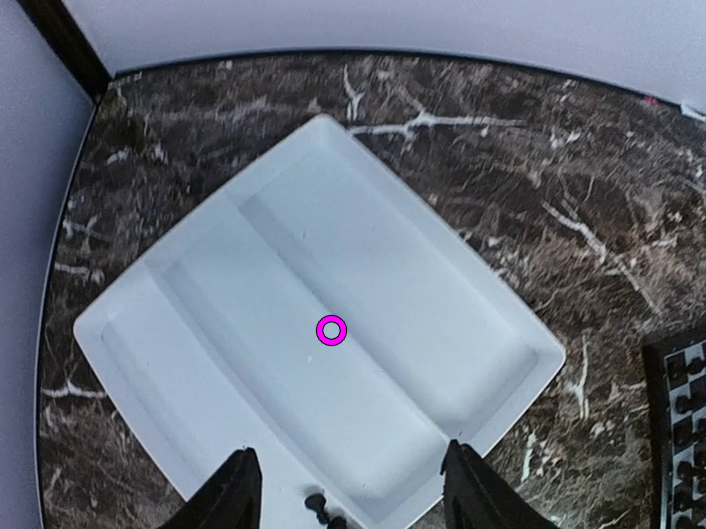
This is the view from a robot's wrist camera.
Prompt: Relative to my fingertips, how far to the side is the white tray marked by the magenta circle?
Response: left 1.2 cm

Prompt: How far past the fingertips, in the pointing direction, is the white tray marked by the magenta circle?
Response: about 16.8 cm

